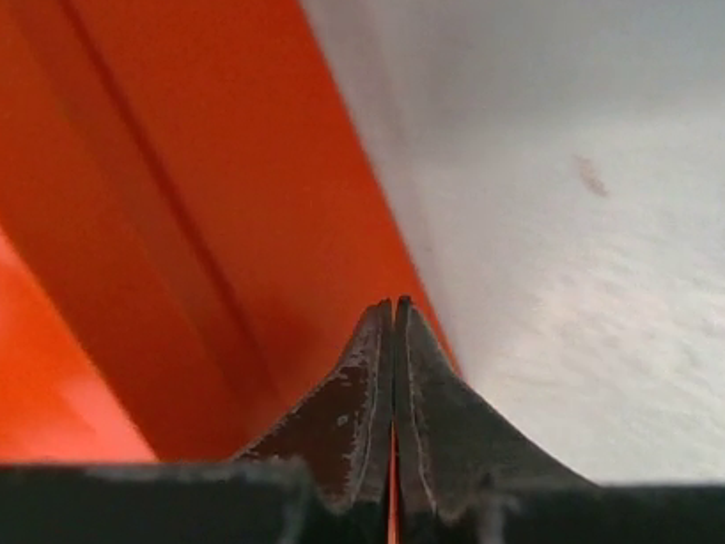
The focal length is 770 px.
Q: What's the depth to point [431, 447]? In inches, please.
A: about 3.3 inches
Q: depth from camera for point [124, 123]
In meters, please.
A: about 0.121 meters
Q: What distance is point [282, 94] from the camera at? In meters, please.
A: about 0.148 meters
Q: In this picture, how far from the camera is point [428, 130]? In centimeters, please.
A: about 15.5 centimeters
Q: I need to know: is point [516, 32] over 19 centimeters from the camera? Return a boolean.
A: false
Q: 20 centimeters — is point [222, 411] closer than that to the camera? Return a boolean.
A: true
